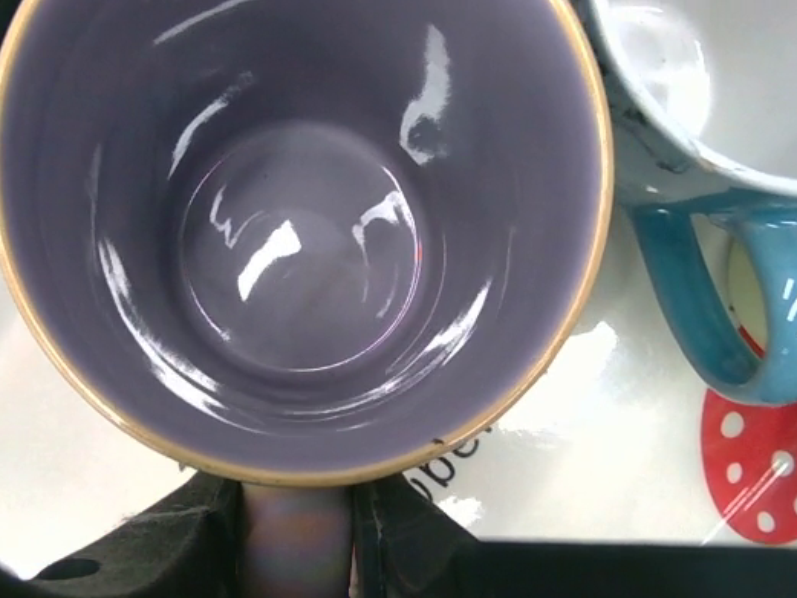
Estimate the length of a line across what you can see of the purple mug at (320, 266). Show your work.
Real size ≈ 8.2 cm
Endpoints: (2, 266), (597, 266)
Apparent size = 597 - 2 = 595 px
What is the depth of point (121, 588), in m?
0.062
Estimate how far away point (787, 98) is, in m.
0.162
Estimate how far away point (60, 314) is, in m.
0.097
